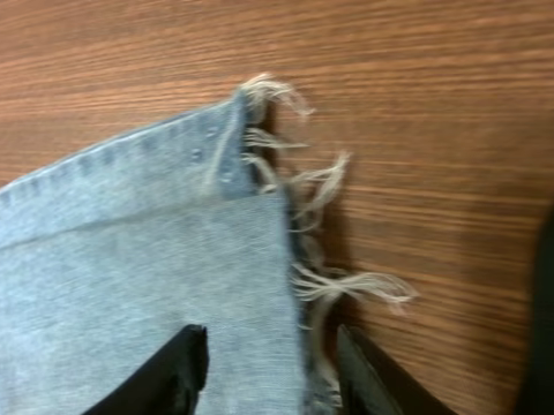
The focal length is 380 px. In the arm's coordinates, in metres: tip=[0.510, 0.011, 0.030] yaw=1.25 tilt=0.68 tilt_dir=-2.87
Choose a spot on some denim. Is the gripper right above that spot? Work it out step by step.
Denim: pixel (126, 247)
Spot straight below the gripper: (319, 319)
Offset right in the picture ≈ -0.095 m
Offset up in the picture ≈ 0.025 m
Picture right, in the arm's axes = (cos(yaw), sin(yaw)) = (cos(1.25), sin(1.25)) = (0.315, 0.949)
Picture up, in the arm's axes = (-sin(yaw), cos(yaw)) = (-0.949, 0.315)
Move = offset right · picture right + offset up · picture up = -0.095 · (0.315, 0.949) + 0.025 · (-0.949, 0.315) = (-0.054, -0.082) m
Target = tip + move = (0.510, 0.011) + (-0.054, -0.082) = (0.456, -0.071) m
Length of the move = √((-0.054)² + (-0.082)²) = 0.098 m
Lined up (within 0.02 m)? 0.098 ≥ 0.02, so no
